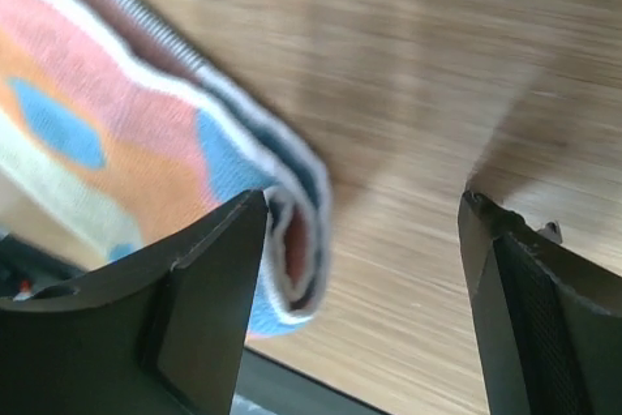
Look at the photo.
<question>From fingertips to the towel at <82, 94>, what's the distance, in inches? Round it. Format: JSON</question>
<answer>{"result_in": 4}</answer>
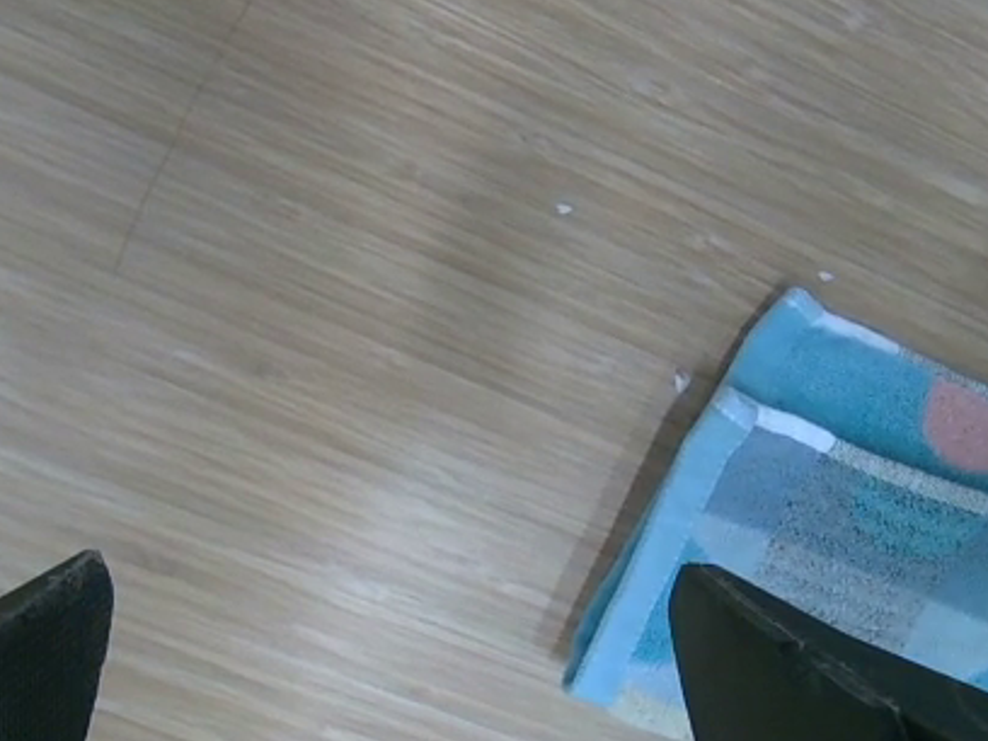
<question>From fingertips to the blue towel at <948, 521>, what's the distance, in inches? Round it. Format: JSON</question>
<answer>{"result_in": 9}</answer>
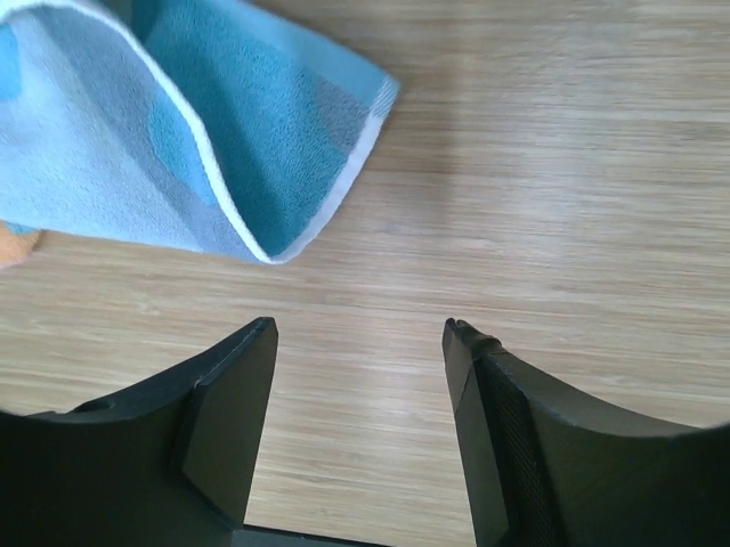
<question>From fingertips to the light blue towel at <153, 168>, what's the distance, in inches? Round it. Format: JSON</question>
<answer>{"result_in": 4}</answer>
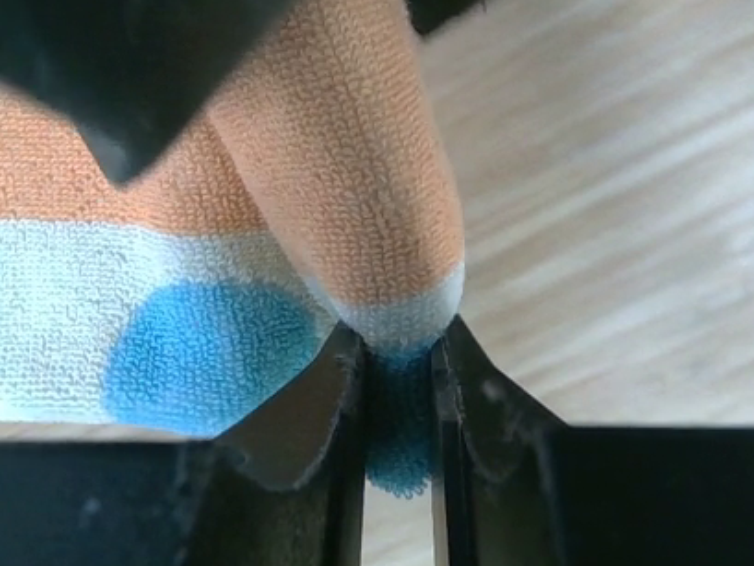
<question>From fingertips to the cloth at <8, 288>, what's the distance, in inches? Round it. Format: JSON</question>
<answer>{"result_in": 3}</answer>
